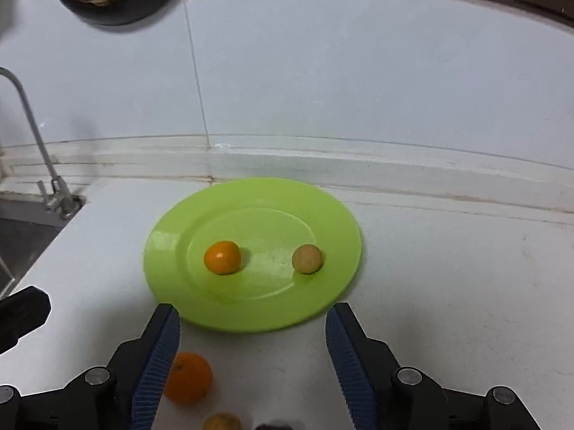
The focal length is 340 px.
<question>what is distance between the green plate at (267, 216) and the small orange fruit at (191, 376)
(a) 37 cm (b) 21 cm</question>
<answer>(b) 21 cm</answer>
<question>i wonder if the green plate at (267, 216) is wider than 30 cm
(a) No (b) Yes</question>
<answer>(a) No</answer>
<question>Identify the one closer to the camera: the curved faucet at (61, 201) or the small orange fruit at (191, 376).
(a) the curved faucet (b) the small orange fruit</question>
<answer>(b) the small orange fruit</answer>
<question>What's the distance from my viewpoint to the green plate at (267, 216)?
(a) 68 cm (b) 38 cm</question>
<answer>(b) 38 cm</answer>
